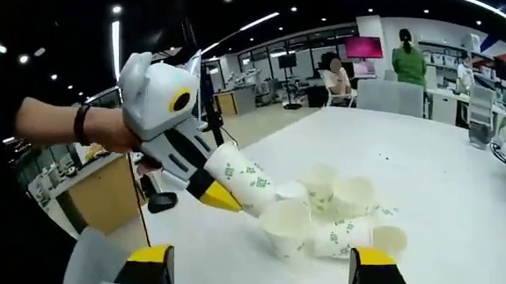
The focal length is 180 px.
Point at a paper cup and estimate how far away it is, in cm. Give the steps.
Pixel: (229, 166)
Opposite edges: (215, 150), (266, 205)
Size in pixels = √((266 − 215)² + (205 − 150)²) = 75 px
Real size ≈ 8.6 cm
Depth = focal length × real size / size in pixels = 180 × 8.6 / 75 = 20.6 cm
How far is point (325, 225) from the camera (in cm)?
25.9
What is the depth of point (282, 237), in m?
0.23
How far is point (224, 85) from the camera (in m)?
5.26
